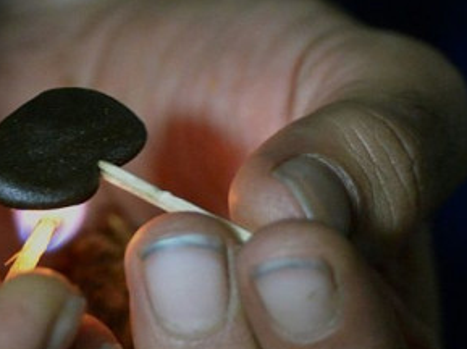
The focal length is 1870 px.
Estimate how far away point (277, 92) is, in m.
0.342
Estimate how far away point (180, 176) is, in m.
0.364
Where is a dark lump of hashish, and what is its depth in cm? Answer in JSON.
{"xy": [57, 149], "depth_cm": 28.8}
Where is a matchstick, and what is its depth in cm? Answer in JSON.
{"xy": [160, 196], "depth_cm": 28.2}
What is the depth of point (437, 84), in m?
0.321
